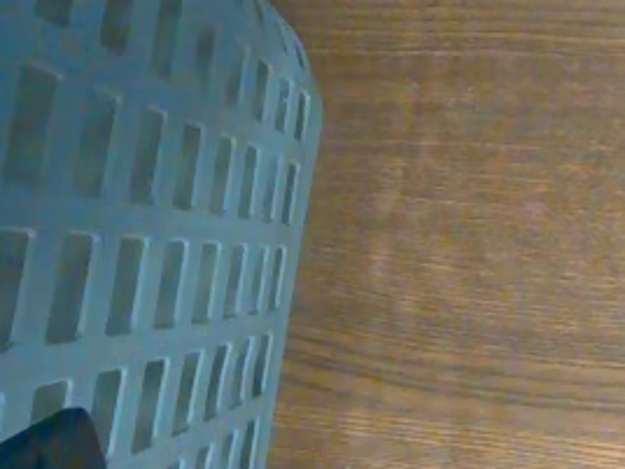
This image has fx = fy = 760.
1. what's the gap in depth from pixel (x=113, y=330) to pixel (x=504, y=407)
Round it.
12 centimeters
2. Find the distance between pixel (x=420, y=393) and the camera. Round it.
36 centimeters
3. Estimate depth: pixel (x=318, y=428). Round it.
38 centimeters
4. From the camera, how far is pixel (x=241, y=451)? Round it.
34 centimeters
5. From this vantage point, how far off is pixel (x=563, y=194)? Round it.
34 centimeters
